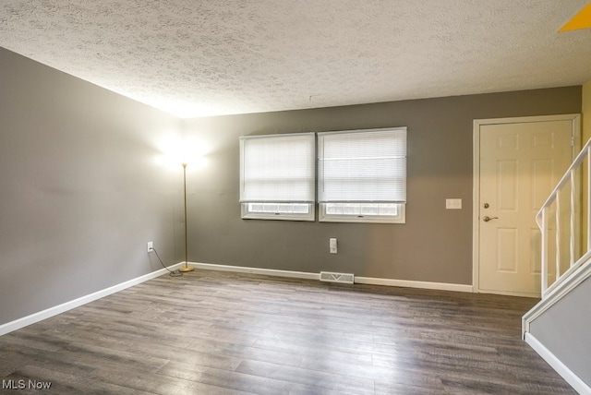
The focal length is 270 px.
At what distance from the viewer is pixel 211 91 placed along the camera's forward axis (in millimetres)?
3299

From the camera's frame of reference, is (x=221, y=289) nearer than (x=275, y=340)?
No

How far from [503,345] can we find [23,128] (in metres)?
4.64

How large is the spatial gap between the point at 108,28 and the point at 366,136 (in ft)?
9.64

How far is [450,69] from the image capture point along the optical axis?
2.69 m

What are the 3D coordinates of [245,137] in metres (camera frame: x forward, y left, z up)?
(4.15, 0.79, 0.94)

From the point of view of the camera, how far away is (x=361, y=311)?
112 inches

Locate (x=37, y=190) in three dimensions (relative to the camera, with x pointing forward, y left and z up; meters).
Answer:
(2.58, 2.50, 0.07)

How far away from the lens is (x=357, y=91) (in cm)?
329

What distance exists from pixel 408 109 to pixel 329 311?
9.05 ft

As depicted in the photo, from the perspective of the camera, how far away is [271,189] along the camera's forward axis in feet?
13.4

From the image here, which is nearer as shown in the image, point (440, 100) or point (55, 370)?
point (55, 370)

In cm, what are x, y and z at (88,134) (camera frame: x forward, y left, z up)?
(302, 236, 72)

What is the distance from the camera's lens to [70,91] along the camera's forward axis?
2842mm

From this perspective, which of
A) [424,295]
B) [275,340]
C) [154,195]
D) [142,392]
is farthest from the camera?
[154,195]

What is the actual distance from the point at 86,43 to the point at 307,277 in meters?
3.59

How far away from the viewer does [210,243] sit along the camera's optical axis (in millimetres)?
4391

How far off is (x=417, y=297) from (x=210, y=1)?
3.55m

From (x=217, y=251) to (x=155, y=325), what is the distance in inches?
72.3

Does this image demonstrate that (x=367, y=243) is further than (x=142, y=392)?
Yes

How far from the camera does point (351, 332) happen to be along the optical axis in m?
2.41

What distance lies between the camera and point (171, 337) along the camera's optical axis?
235 centimetres

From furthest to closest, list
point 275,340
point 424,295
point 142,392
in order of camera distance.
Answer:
point 424,295 > point 275,340 > point 142,392
